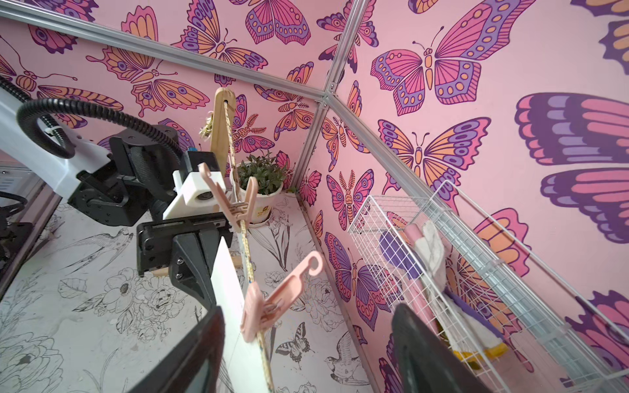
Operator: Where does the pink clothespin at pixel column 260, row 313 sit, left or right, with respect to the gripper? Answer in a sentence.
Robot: Relative to my fingers, the pink clothespin at pixel column 260, row 313 is on my left.
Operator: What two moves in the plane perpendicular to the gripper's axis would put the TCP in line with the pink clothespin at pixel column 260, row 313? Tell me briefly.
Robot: Move 0.031 meters left and 0.037 meters down.
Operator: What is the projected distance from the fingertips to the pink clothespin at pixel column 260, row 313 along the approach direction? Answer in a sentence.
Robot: The fingertips would come level with the pink clothespin at pixel column 260, row 313 after a forward move of 0.030 meters.
